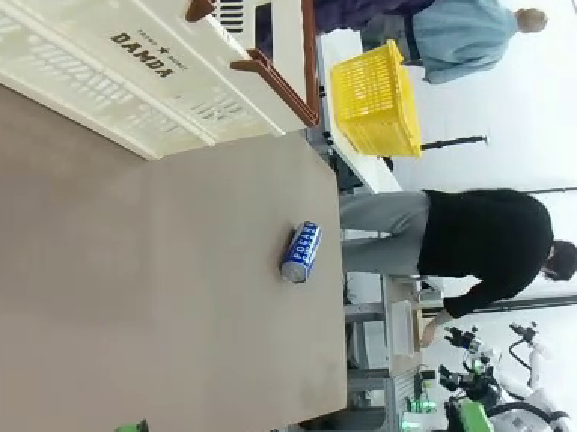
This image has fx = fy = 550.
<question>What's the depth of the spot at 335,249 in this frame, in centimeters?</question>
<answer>That's 130.6 cm.</answer>
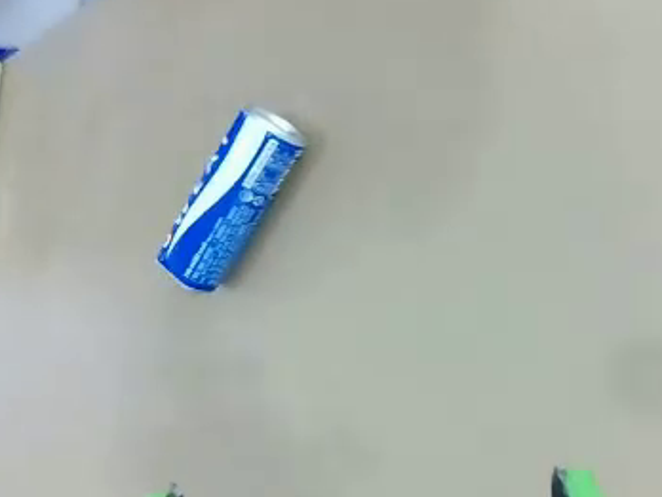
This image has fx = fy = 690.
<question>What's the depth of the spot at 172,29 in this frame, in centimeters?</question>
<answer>That's 60.2 cm.</answer>
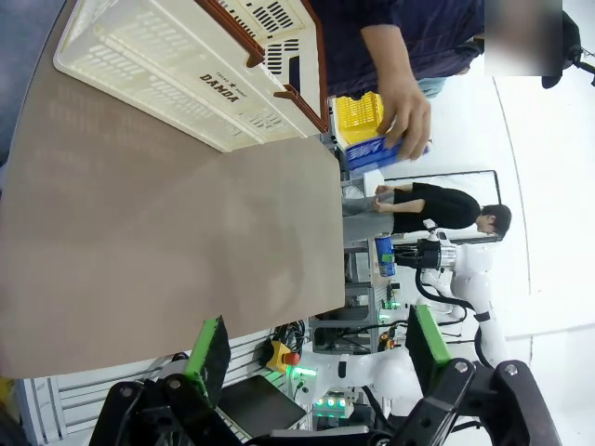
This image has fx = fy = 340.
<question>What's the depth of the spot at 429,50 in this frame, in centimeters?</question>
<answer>That's 78.8 cm.</answer>
